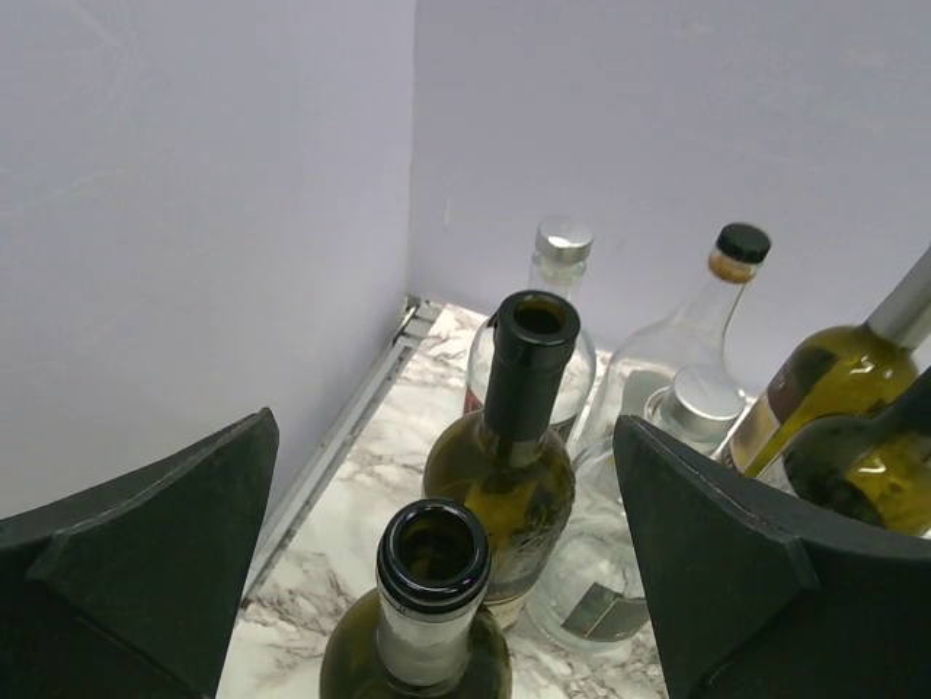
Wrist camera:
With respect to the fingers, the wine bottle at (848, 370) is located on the right.
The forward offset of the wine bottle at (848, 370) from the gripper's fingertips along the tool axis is 13.0 cm.
